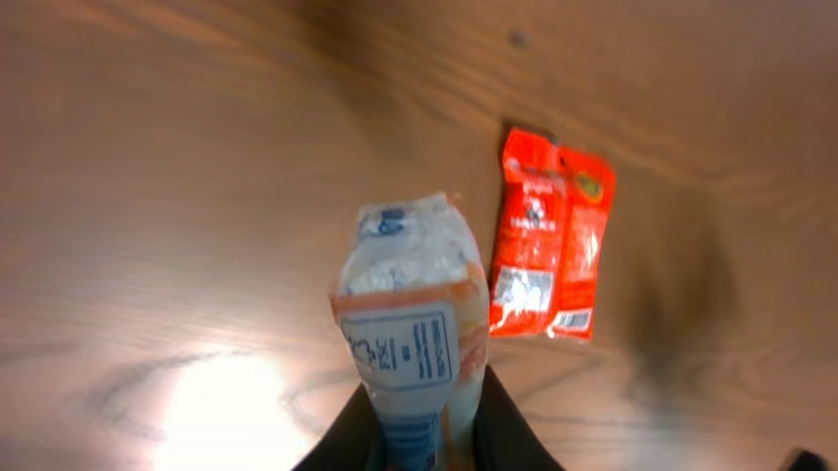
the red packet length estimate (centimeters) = 15.2
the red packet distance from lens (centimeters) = 33.1
